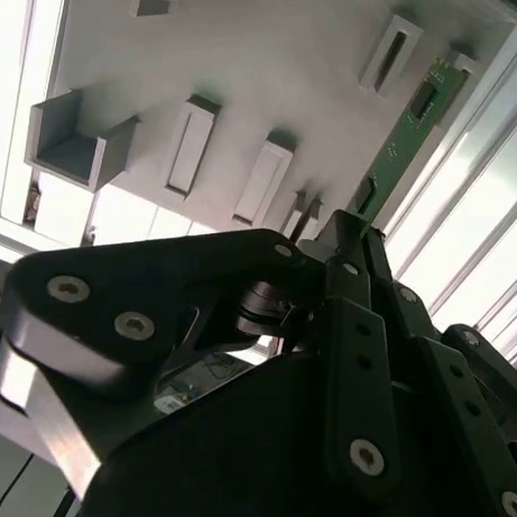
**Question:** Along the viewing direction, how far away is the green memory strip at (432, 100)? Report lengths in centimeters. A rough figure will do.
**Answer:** 16 cm

